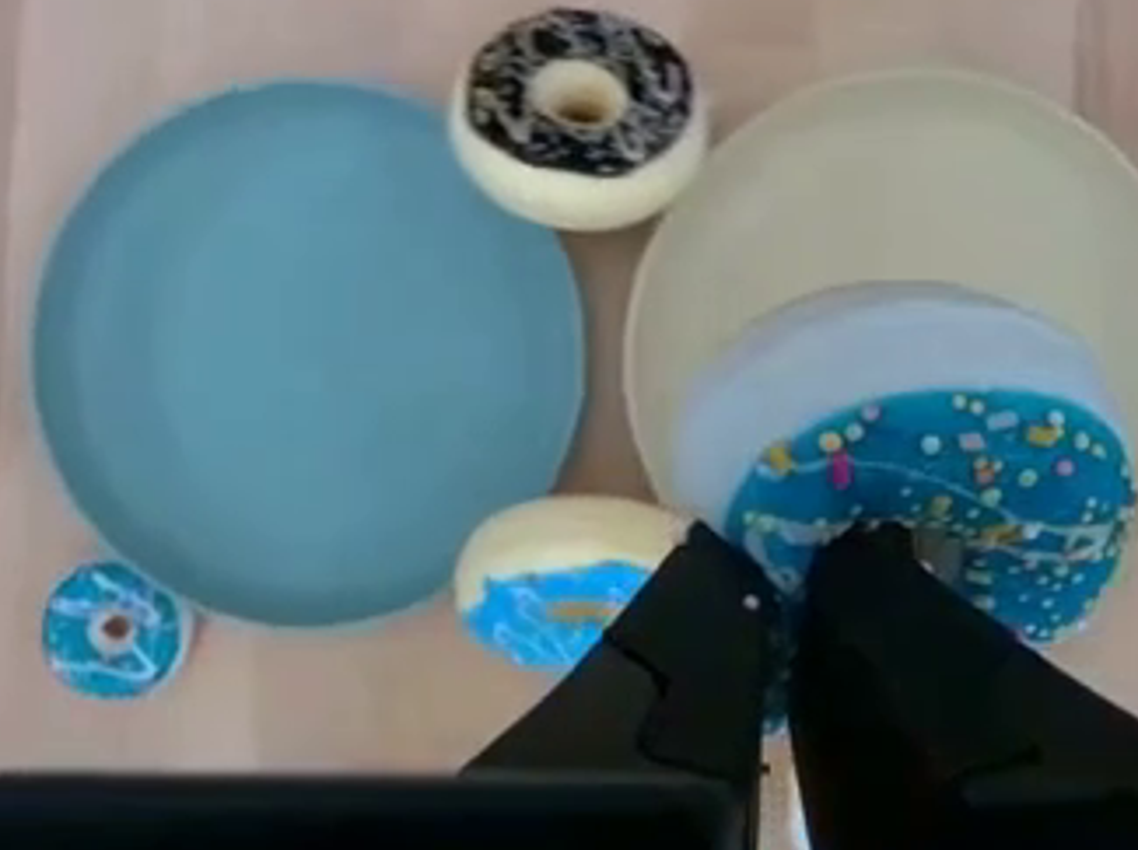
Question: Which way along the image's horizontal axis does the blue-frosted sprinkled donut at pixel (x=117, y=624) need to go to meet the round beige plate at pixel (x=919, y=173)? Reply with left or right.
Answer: right

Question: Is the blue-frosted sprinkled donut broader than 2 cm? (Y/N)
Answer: Y

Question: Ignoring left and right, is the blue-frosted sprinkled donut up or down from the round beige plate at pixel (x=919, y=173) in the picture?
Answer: down

